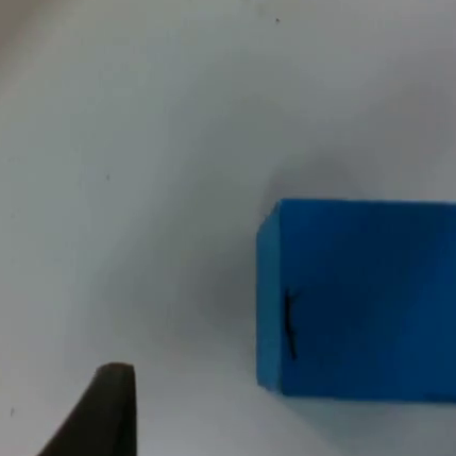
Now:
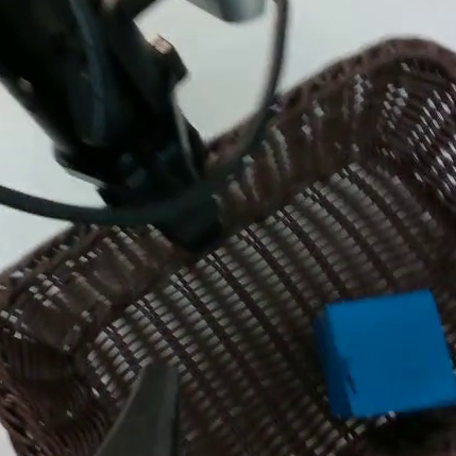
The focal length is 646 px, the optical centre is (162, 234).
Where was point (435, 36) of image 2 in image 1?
out of view
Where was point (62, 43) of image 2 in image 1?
out of view
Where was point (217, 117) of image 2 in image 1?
out of view
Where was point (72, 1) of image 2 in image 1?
out of view
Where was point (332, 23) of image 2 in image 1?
out of view
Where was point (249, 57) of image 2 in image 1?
out of view
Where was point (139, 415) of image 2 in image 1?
on the gripper
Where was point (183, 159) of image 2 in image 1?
out of view
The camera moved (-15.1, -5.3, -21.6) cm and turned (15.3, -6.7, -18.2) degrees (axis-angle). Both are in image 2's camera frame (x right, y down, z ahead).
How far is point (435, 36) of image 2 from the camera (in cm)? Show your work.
In image 1: out of view, so can't triangulate
Estimated depth: about 55.5 cm
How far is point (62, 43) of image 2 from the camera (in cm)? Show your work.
In image 1: out of view, so can't triangulate
Estimated depth: about 24.3 cm
